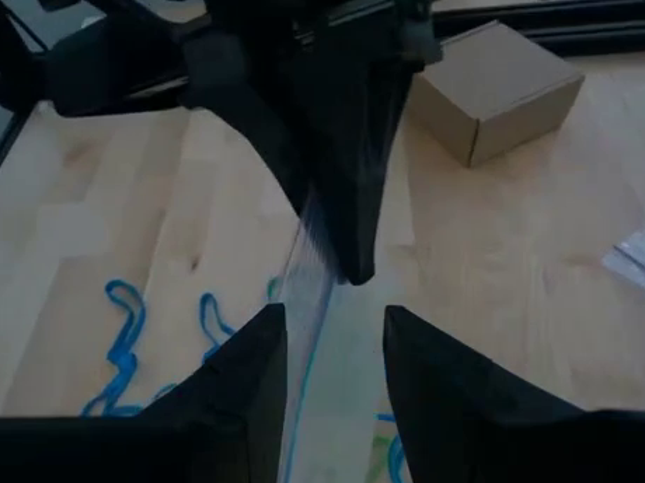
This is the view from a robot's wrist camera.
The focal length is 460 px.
end effector to the small cardboard box at pixel x=494, y=97 axial: 11 inches.
the small cardboard box at pixel x=494, y=97 left/right of gripper: Right.
